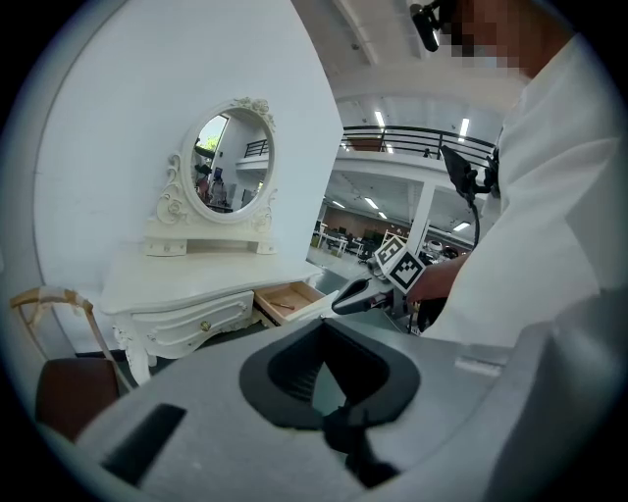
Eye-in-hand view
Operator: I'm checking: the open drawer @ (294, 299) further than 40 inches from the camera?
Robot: no
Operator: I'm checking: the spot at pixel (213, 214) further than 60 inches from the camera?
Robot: no
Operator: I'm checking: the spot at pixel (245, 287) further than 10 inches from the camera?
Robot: yes
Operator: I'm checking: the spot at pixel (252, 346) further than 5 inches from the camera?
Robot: no
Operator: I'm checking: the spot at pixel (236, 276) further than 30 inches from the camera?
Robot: no
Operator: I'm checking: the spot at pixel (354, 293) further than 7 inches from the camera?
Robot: yes
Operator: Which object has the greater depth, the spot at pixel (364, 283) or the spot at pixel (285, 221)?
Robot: the spot at pixel (285, 221)
